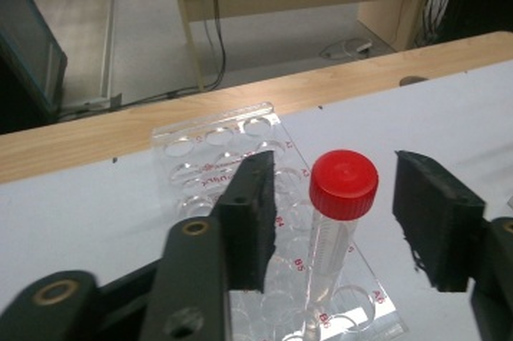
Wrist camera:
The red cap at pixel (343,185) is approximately 2 centimeters in width.
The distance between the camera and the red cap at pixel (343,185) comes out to 9 centimeters.
